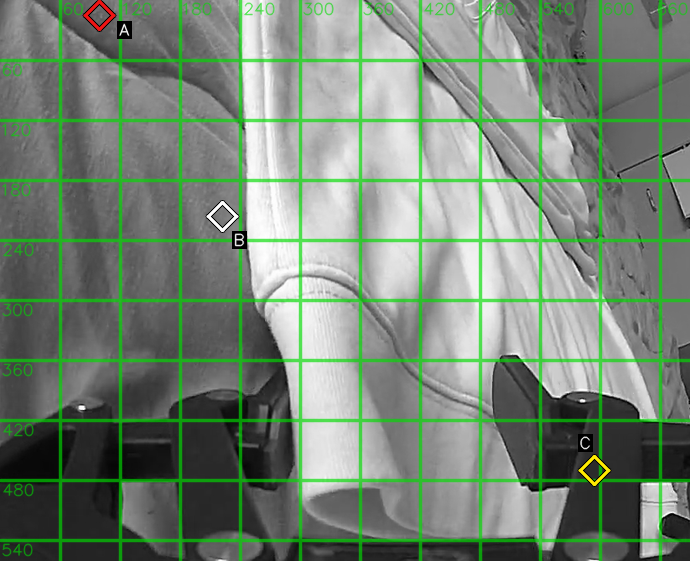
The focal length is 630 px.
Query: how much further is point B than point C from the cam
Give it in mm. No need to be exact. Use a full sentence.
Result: How much farther point B is than point C from the camera: 98 millimeters.
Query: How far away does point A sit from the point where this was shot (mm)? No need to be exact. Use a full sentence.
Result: The estimated depth of point A from the camera is 156 millimeters.
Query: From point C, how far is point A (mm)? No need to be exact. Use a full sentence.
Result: The distance of point C from point A is about 164 millimeters.
